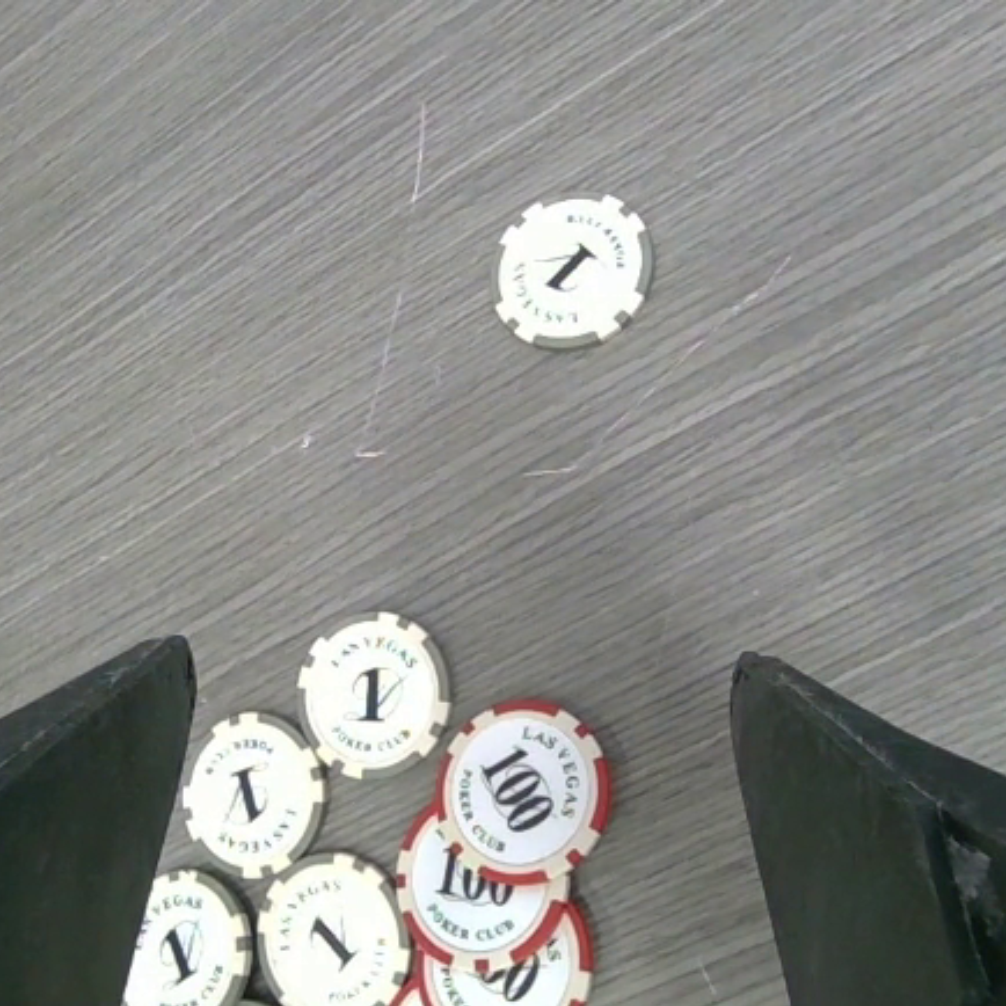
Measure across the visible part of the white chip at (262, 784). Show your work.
Real size ~ 3.7 cm
Edge pixels: (214, 853), (298, 734)
Size in pixels = sqrt((298 - 214)**2 + (853 - 734)**2) = 146 px
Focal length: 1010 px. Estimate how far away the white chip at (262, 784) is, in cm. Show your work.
Depth = focal length * real size / size in pixels = 1010 * 3.7 / 146 = 25.6 cm
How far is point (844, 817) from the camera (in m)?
0.103
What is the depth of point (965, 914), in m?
0.078
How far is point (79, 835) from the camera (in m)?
0.110
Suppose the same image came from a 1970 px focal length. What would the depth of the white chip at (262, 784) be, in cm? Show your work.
Depth = focal length * real size / size in pixels = 1970 * 3.7 / 146 = 49.9 cm
